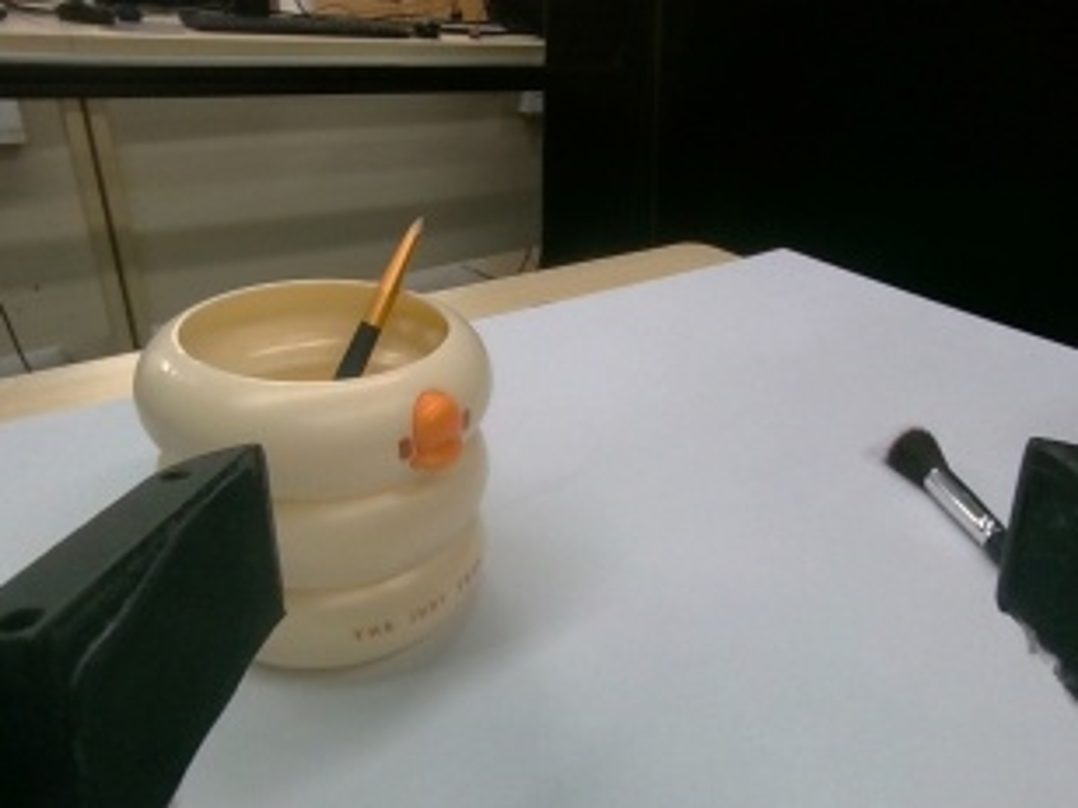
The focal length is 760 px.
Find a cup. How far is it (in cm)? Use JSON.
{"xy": [369, 438], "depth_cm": 19.6}
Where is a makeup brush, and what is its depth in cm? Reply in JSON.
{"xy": [915, 459], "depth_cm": 36.0}
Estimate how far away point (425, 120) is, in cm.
161.4
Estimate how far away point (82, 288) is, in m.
1.304
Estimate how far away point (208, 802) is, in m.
0.198
